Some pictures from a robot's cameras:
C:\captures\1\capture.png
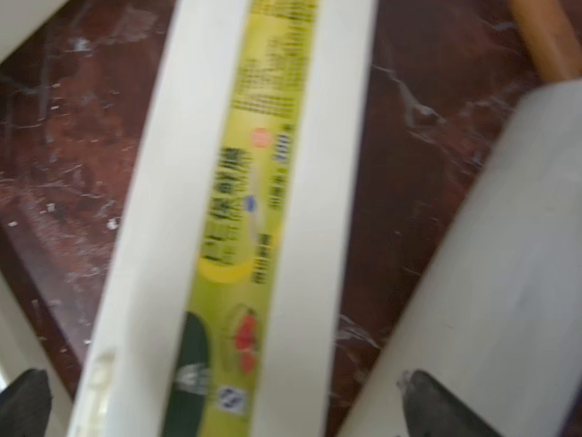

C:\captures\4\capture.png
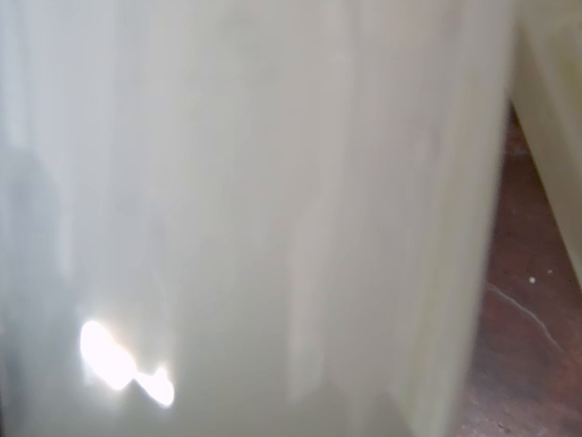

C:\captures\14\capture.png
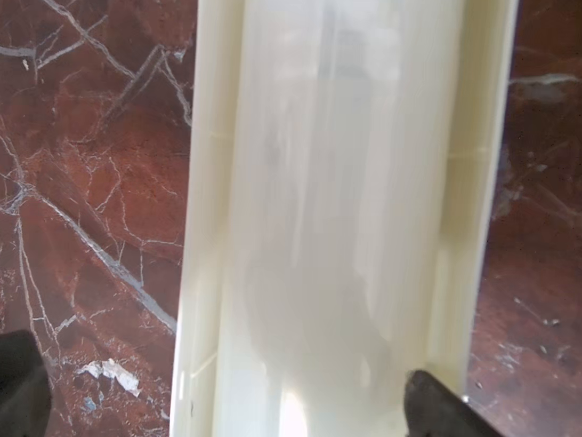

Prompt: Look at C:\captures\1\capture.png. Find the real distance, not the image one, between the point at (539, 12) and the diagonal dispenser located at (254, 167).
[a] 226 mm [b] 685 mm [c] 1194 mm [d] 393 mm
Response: [a] 226 mm

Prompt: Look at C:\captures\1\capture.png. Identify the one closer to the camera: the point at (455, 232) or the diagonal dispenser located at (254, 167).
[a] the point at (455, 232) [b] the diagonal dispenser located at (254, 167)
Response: [b] the diagonal dispenser located at (254, 167)

